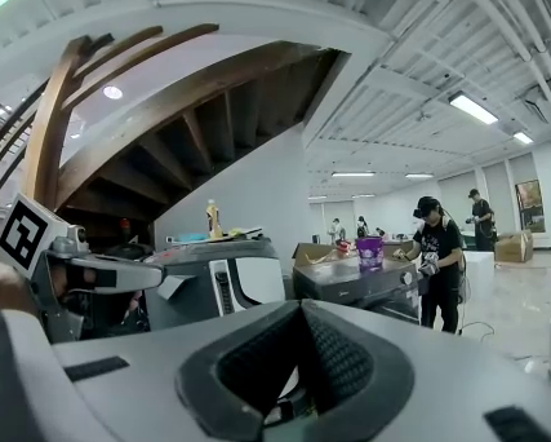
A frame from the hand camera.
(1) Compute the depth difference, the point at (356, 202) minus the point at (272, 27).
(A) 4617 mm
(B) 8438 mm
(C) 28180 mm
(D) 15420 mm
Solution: (A)
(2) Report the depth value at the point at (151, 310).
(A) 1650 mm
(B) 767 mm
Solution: (B)
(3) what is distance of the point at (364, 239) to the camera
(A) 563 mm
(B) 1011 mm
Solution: (B)
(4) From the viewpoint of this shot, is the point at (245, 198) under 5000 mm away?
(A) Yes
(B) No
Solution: (A)
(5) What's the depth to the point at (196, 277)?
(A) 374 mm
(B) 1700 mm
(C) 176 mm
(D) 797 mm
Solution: (D)
